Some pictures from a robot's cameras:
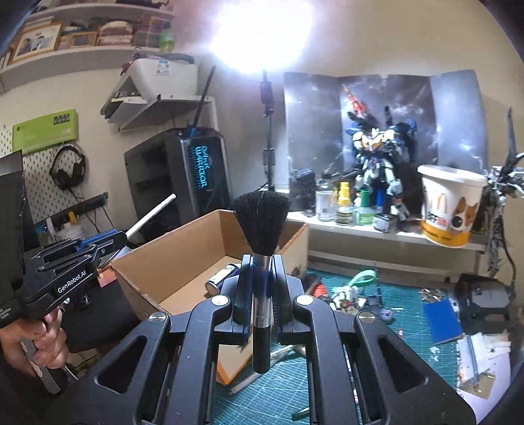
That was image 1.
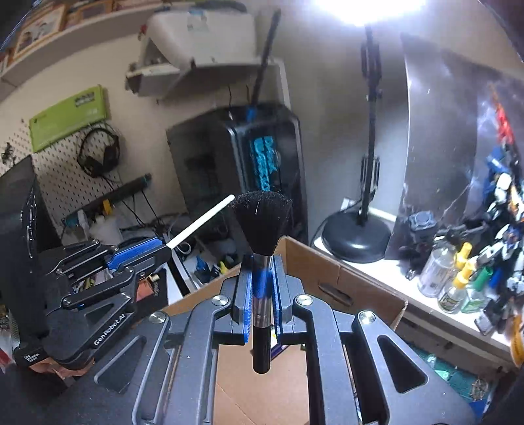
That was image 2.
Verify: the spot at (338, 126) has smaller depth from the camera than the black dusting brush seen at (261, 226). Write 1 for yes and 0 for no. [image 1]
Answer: 0
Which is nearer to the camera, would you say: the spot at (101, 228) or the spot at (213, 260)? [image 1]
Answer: the spot at (213, 260)
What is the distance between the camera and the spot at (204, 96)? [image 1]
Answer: 0.491 m
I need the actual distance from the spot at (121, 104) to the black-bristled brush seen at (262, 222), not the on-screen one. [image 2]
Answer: 0.881 m
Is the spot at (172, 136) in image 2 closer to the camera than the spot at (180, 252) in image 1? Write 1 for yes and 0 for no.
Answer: 0
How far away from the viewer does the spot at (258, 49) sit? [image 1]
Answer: 0.458 m
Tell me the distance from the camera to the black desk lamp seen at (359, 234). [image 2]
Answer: 0.348 m
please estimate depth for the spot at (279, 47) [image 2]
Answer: 0.409 m
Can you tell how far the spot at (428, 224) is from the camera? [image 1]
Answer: 0.305 m
